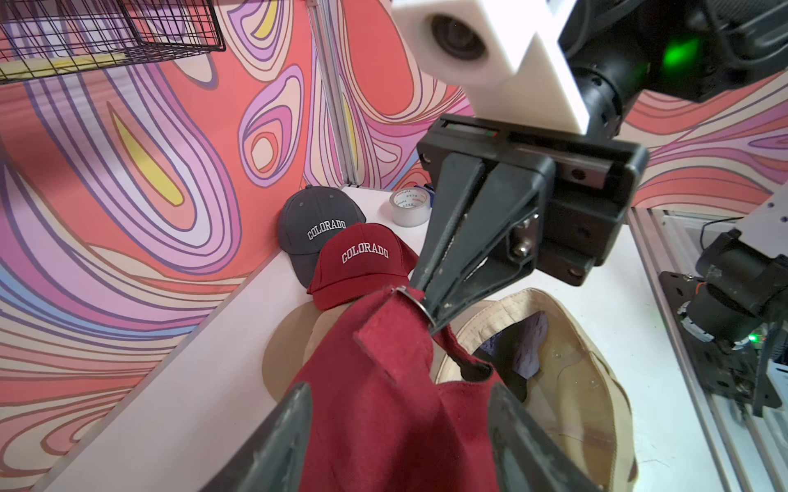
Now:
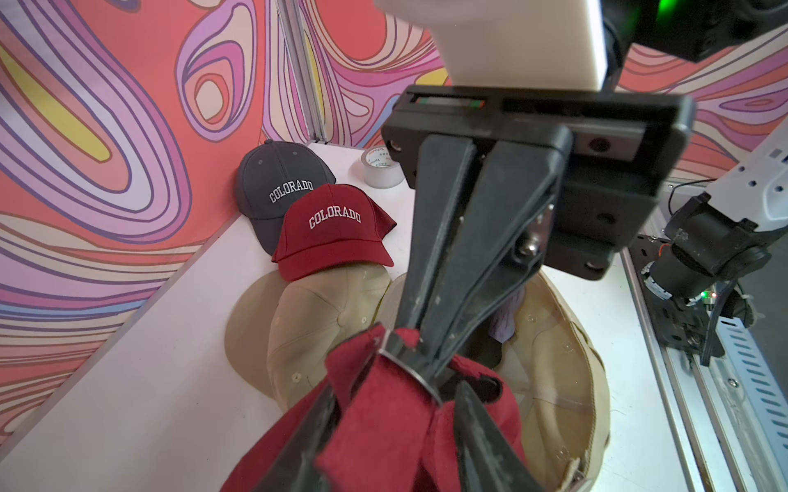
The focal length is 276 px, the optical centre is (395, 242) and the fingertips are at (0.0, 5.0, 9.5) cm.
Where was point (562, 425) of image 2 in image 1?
[590, 463]
